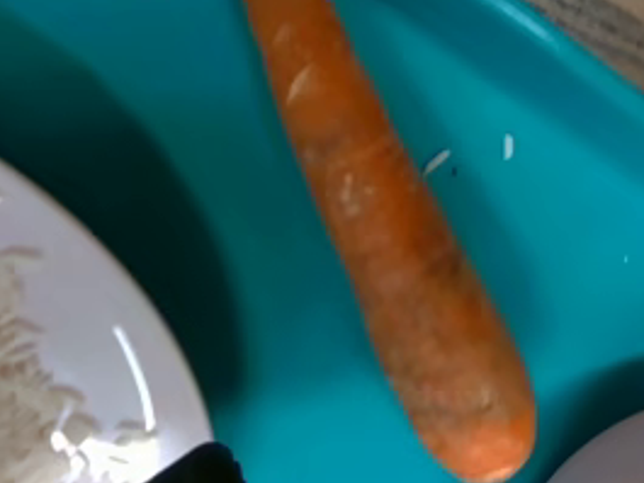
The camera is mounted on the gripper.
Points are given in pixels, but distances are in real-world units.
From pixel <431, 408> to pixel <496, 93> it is 0.07 meters.
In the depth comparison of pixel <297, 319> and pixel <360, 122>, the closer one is pixel <360, 122>.
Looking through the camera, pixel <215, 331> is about 0.18 meters away.
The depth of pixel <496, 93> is 0.17 meters.
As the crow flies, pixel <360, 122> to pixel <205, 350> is 0.07 meters.
